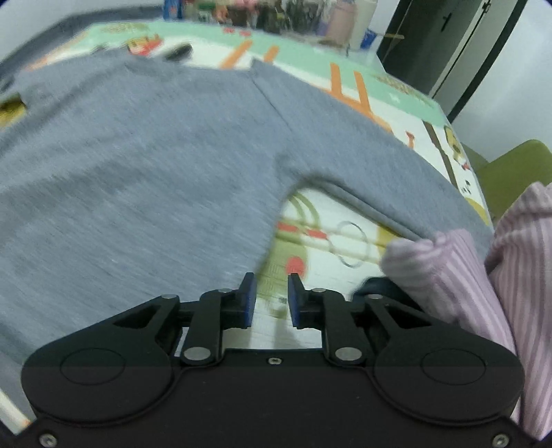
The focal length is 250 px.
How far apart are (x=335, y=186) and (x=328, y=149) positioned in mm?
75

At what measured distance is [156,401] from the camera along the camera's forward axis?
3.7cm

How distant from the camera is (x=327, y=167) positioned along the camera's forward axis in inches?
11.58

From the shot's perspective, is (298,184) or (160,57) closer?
(298,184)

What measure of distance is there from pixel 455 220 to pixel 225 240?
341 millimetres

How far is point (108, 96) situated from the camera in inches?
12.04

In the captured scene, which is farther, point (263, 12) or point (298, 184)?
point (263, 12)

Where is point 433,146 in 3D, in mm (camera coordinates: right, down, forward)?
(335, -139, 454)

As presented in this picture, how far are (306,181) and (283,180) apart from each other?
0.041m

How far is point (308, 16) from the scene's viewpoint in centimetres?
62.2

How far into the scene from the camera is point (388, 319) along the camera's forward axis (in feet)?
0.227

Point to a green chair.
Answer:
(511,172)

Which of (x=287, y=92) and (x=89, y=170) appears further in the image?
(x=287, y=92)

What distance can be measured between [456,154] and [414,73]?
2082mm

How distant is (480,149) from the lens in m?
1.306

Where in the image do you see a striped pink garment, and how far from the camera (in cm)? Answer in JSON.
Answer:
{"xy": [483, 276], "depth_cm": 12.5}

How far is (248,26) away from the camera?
634mm

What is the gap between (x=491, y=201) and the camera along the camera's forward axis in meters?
0.976

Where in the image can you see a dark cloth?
(380, 288)

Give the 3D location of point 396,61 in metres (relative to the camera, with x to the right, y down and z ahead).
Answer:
(1.396, -1.727, 2.315)
